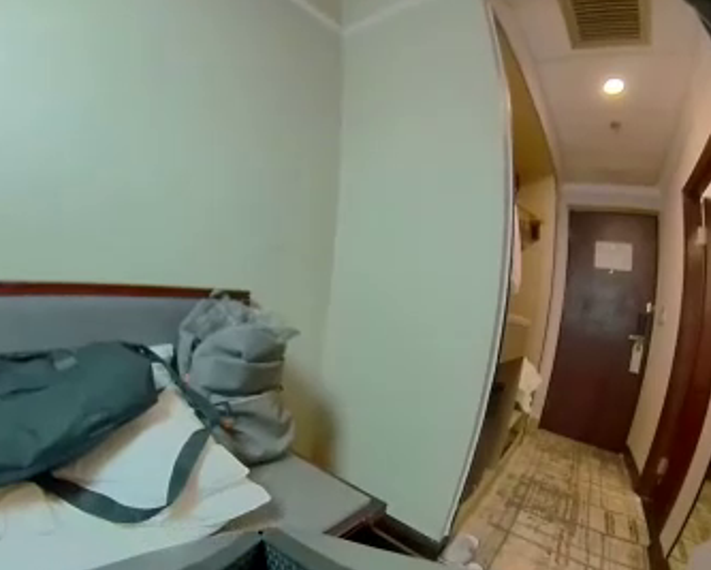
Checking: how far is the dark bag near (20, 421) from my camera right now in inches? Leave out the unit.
11.2

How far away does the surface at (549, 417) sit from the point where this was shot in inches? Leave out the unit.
112.8

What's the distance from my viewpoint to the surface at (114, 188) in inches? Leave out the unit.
26.7

